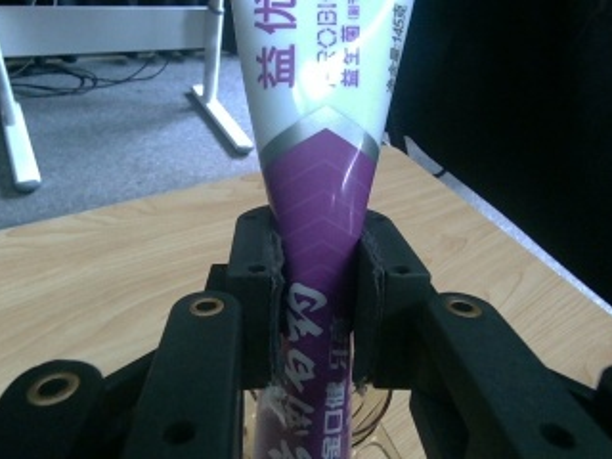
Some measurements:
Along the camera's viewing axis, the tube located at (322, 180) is 9 cm out.
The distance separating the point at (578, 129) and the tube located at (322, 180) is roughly 123 cm.
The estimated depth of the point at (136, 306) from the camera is 32 cm.
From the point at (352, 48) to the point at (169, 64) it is 222 cm.
